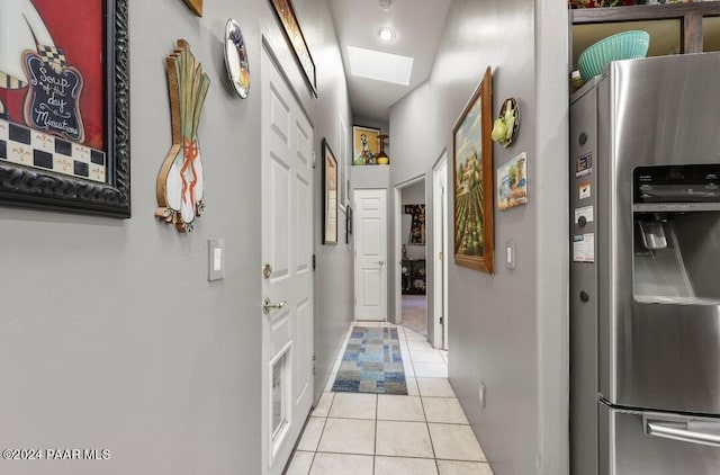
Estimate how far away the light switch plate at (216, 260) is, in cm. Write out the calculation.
Endpoints: (215, 238), (216, 281)
True span ≈ 13.3 cm
Span in pixels = √((216 − 215)² + (281 − 238)²) = 43 px
Focal length ≈ 310 px
Distance from the camera = focal length × true span ÷ span in pixels = 310 × 13.3 ÷ 43 = 95.9 cm
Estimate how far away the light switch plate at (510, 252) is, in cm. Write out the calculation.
Endpoints: (509, 239), (510, 269)
True span ≈ 13.5 cm
Span in pixels = √((510 − 509)² + (269 − 239)²) = 30 px
Distance from the camera = focal length × true span ÷ span in pixels = 310 × 13.5 ÷ 30 = 139.5 cm
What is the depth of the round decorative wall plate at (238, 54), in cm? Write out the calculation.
Endpoints: (229, 18), (243, 98)
True span ≈ 27.8 cm
Span in pixels = √((243 − 229)² + (98 − 18)²) = 81 px
Distance from the camera = focal length × true span ÷ span in pixels = 310 × 27.8 ÷ 81 = 106.4 cm
